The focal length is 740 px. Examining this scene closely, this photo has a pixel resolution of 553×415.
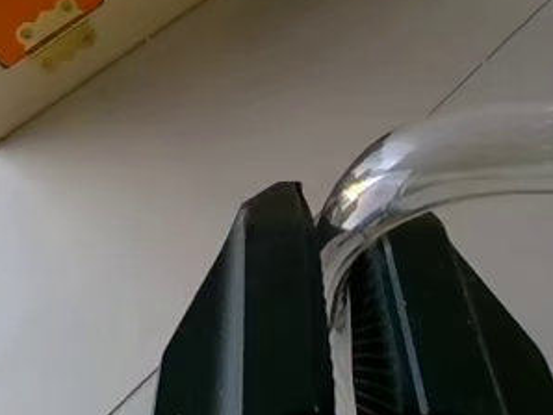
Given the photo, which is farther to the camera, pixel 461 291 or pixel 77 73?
pixel 77 73

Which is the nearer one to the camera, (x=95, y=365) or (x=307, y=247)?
(x=307, y=247)

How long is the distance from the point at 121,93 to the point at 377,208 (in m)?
0.217

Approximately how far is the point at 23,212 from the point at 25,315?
0.048 meters

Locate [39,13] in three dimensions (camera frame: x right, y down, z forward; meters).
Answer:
(-0.089, -0.073, 0.268)

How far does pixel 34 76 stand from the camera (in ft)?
0.921

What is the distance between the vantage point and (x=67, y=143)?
273 mm

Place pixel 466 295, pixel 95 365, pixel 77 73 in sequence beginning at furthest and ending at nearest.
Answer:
pixel 77 73
pixel 95 365
pixel 466 295

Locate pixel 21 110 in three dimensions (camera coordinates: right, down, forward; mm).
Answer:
(-102, -39, 285)

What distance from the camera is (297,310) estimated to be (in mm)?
68

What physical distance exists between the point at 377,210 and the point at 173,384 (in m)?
0.030

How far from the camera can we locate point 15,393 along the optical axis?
0.204 meters

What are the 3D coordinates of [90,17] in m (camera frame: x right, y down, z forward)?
(-0.073, -0.075, 0.280)

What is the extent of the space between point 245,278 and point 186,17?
0.821 ft

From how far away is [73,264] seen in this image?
0.231m

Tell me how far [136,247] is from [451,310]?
0.166 meters

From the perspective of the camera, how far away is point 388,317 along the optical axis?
0.070 meters

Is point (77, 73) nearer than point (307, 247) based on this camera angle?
No

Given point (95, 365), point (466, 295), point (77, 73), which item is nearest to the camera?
point (466, 295)

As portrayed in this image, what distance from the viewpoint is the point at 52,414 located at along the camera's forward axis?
19.5 cm

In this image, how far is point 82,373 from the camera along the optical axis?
20.1 centimetres

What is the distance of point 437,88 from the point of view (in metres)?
0.227

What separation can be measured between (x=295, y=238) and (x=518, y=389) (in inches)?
1.00
